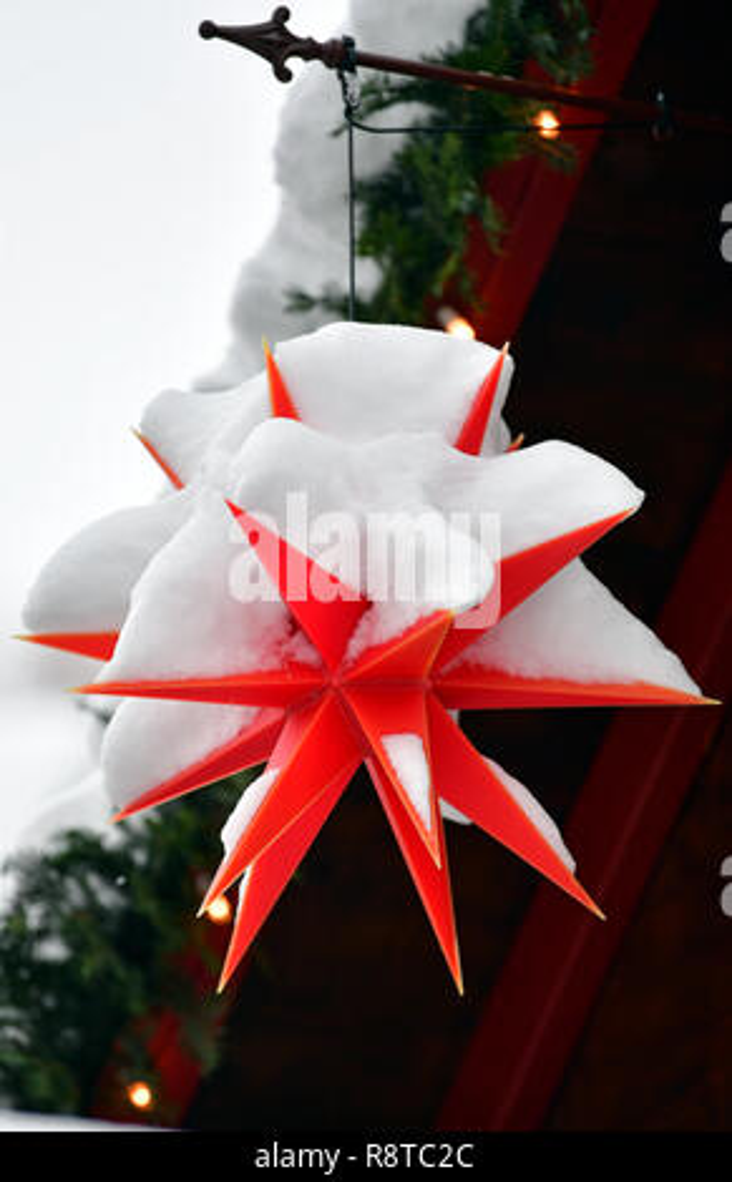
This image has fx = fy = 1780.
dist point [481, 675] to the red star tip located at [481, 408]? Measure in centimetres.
24.0 centimetres.

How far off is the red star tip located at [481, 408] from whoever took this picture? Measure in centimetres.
160.1 centimetres.

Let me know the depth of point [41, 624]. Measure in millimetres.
1651 millimetres.

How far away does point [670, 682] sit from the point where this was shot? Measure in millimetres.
1557 millimetres.

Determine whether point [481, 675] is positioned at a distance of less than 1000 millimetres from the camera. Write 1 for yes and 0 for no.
0

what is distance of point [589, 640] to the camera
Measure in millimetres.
1569 millimetres.

